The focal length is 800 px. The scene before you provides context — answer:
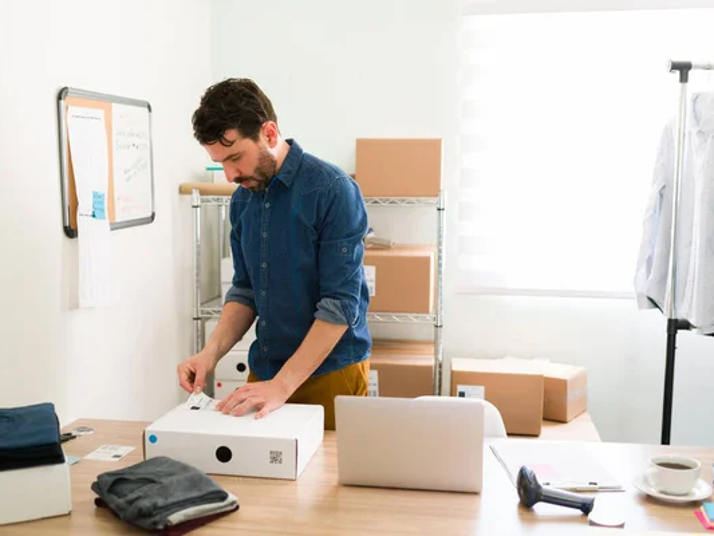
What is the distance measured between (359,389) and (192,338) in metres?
1.47

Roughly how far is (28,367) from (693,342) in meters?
2.86

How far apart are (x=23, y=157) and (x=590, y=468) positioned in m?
1.65

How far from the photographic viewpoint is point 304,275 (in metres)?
2.15

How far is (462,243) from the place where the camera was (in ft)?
12.2

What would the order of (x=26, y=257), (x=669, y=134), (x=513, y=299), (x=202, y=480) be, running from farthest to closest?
(x=513, y=299) → (x=669, y=134) → (x=26, y=257) → (x=202, y=480)

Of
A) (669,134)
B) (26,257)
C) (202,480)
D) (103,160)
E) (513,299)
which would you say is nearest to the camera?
(202,480)

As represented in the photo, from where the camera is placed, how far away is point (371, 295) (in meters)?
3.27

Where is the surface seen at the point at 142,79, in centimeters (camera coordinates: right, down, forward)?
(-79, -69, 294)

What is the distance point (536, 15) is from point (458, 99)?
1.62 feet

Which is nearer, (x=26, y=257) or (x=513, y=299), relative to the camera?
(x=26, y=257)

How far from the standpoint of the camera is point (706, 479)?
1.79 metres

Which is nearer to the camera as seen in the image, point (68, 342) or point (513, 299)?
point (68, 342)

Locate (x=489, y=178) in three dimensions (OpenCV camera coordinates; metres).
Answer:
(0.61, -0.41, 3.69)

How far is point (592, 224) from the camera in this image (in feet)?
12.0

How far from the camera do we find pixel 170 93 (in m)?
3.22

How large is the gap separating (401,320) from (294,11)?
1.55 meters

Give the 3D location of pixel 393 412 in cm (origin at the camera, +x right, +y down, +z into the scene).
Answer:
(7, 29, 164)

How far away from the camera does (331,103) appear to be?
3.74 metres

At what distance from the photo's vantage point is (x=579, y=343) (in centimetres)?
375

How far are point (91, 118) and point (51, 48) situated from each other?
27cm

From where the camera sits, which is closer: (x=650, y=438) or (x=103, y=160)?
(x=103, y=160)

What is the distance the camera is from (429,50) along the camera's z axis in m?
3.66
